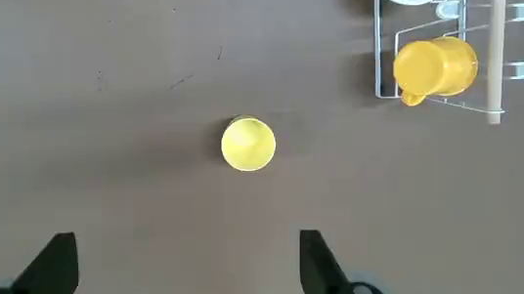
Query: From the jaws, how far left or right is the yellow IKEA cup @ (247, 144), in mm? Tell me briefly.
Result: It's 58 mm to the right.
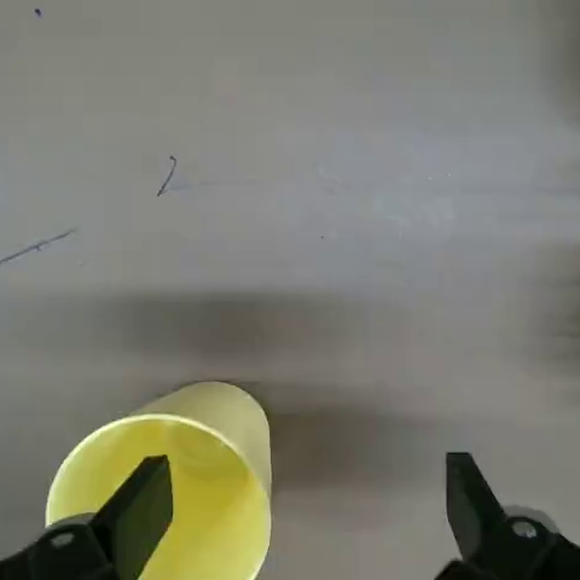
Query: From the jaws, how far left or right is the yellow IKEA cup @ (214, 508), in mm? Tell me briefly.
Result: It's 49 mm to the left.
